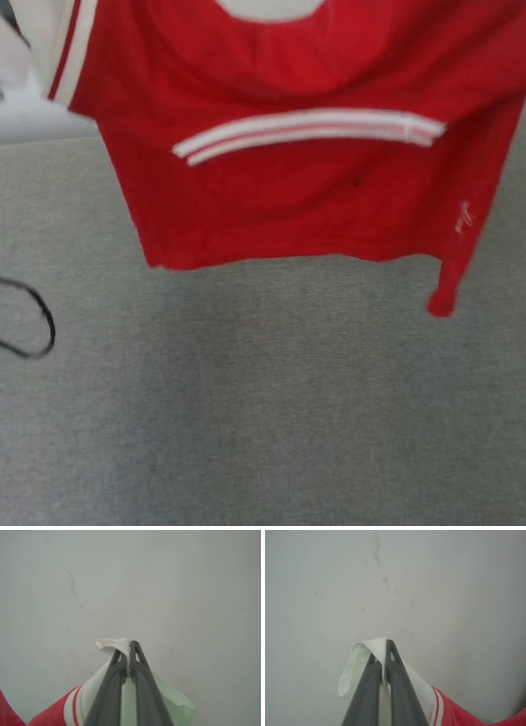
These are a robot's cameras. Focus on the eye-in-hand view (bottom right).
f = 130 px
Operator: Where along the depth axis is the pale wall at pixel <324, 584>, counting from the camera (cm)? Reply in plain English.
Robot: Measured from the camera, the pale wall at pixel <324, 584> is 32.2 cm away.
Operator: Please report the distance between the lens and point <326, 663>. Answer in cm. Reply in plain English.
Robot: In this image, the depth of point <326, 663> is roughly 38.1 cm.
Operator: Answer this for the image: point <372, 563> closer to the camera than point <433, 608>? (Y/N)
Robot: Y
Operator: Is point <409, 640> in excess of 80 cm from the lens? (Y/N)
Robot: N
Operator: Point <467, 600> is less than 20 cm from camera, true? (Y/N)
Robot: N
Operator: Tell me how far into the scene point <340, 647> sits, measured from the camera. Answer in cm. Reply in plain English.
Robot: The camera is separated from point <340, 647> by 37.8 cm.
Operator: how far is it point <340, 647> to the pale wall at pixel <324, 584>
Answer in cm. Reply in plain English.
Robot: Straight-line distance, point <340, 647> to the pale wall at pixel <324, 584>: 17.6 cm.
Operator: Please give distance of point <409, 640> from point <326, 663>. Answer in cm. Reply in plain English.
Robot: Point <409, 640> and point <326, 663> are 25.7 cm apart.
